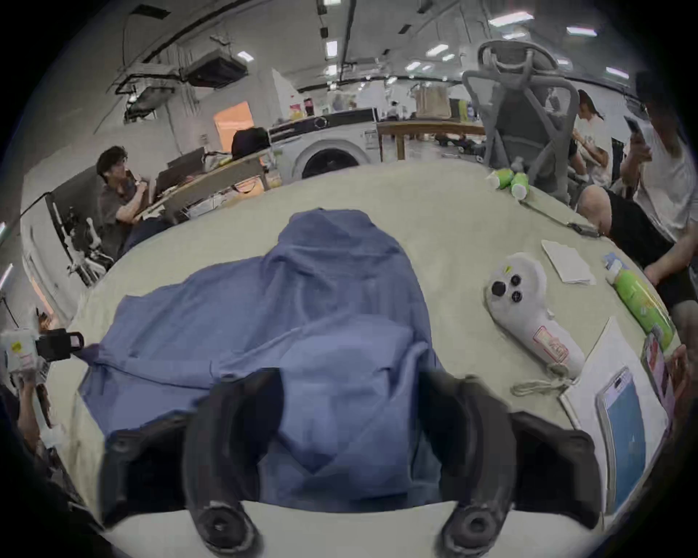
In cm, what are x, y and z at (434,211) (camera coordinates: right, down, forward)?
(16.2, -12.8, 35.6)

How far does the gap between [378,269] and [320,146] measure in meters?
1.062

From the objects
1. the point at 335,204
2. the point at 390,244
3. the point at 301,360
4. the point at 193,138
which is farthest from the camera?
the point at 193,138

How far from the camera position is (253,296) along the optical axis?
0.767 ft

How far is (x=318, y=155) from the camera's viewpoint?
1026mm

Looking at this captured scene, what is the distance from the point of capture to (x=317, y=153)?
1.015 metres

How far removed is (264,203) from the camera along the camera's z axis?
0.632 m

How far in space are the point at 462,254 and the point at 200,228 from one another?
0.799 metres

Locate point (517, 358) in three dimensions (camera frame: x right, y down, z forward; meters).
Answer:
(0.146, 0.069, 0.132)

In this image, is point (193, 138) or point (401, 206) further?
point (193, 138)

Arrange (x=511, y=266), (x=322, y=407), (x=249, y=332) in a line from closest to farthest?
(x=322, y=407) → (x=511, y=266) → (x=249, y=332)

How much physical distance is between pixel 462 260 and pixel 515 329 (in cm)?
11.9

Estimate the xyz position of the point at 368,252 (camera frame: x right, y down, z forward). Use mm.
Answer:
(24, -32, 242)

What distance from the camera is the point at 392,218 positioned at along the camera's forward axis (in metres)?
0.357

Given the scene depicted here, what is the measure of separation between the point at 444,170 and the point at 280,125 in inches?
35.05

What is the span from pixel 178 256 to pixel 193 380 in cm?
46.5

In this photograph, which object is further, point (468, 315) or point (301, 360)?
point (468, 315)

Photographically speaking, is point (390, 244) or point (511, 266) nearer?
point (511, 266)

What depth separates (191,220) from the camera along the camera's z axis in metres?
0.800

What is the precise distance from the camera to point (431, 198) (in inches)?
15.99

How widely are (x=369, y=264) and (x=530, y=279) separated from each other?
0.166 meters

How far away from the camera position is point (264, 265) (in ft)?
0.815

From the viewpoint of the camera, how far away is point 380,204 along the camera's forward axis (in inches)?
16.45
